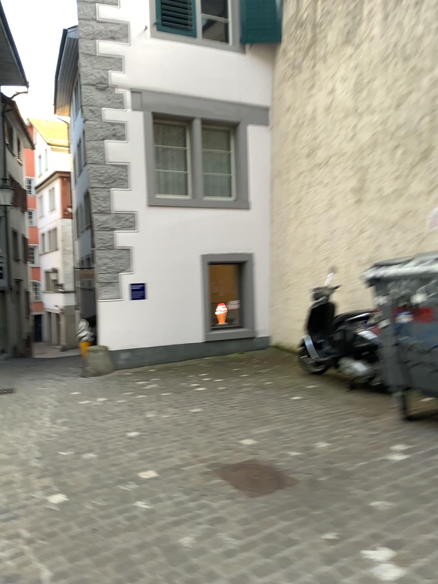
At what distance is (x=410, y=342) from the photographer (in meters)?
3.63

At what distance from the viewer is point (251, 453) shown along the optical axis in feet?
11.2

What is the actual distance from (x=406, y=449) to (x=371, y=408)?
1.06m

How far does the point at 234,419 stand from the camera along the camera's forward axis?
433 cm

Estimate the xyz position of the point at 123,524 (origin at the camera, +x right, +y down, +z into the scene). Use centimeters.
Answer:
(-50, 127, 257)

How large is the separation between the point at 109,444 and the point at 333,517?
6.89 feet

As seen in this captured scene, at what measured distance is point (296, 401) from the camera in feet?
15.8

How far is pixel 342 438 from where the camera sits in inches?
140

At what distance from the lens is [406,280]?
3768 millimetres

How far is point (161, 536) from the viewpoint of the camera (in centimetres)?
242

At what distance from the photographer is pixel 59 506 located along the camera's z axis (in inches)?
113

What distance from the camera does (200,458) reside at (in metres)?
3.42

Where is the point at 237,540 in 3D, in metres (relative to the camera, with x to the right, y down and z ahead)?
(0.09, 1.22, 2.31)

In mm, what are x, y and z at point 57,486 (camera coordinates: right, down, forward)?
(-1058, 1316, 3178)

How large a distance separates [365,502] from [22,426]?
3509 millimetres
